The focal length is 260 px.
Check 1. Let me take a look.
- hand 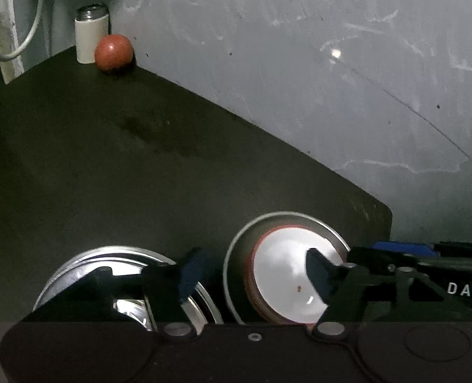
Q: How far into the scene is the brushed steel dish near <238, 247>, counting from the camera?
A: ~0.206 m.
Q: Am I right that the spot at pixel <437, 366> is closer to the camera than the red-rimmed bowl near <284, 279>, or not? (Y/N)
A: Y.
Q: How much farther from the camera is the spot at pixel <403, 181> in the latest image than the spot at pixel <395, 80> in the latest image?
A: ~0.077 m.
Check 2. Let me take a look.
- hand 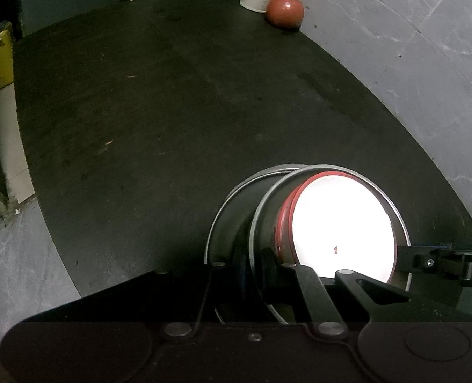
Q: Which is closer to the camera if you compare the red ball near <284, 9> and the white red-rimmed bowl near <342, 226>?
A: The white red-rimmed bowl.
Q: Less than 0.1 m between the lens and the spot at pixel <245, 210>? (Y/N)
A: N.
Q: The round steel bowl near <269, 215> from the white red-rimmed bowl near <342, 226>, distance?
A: ~0.048 m.
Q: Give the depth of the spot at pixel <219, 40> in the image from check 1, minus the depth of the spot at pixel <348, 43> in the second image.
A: -0.059 m.
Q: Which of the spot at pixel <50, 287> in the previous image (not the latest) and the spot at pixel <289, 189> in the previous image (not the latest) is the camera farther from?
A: The spot at pixel <289, 189> in the previous image (not the latest).
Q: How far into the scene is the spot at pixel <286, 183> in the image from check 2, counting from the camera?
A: ~0.163 m.
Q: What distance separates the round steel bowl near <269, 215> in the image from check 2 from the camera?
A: ~0.152 m.
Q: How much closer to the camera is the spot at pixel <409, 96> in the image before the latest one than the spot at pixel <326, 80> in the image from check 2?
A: 0.121 m.
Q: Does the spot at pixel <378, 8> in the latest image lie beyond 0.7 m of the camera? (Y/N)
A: N.
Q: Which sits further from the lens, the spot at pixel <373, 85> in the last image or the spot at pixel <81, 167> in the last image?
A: The spot at pixel <373, 85> in the last image.
